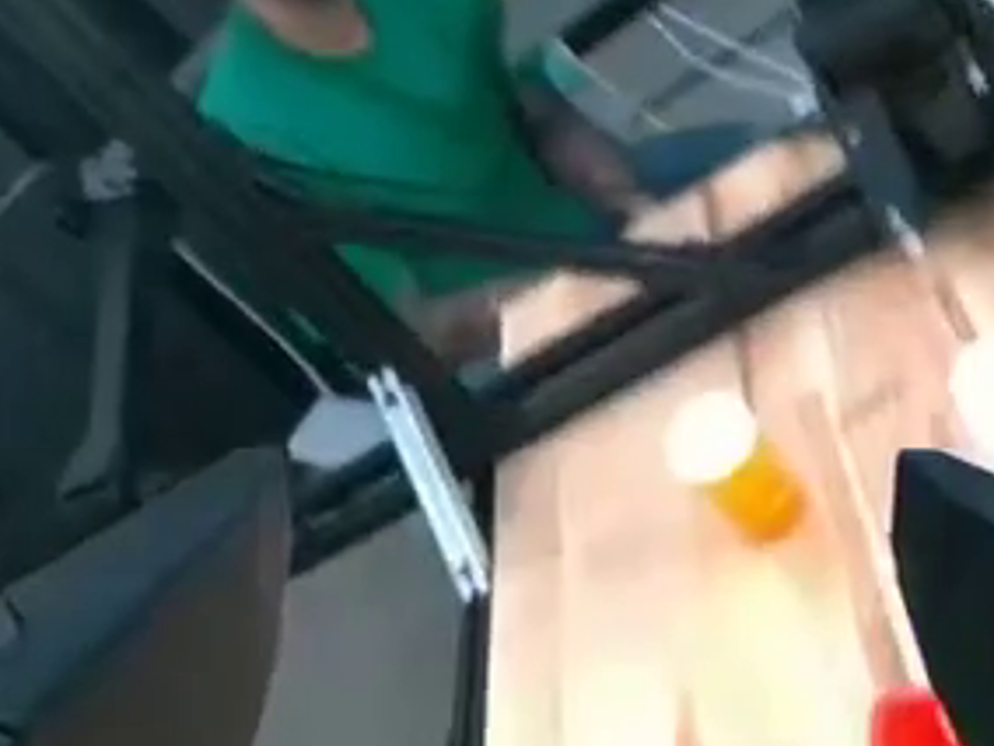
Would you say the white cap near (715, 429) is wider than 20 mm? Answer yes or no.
yes
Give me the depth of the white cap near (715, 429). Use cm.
55.4 cm
